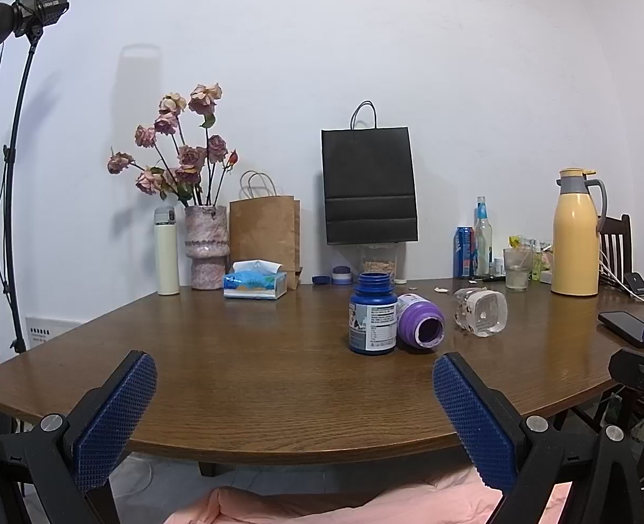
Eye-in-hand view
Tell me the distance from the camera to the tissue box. around 732 mm
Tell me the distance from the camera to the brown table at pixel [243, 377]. around 332 mm
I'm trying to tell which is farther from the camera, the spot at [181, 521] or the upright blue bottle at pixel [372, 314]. the upright blue bottle at pixel [372, 314]
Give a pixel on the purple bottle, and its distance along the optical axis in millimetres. [421, 320], 378 mm
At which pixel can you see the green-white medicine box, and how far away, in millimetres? not found
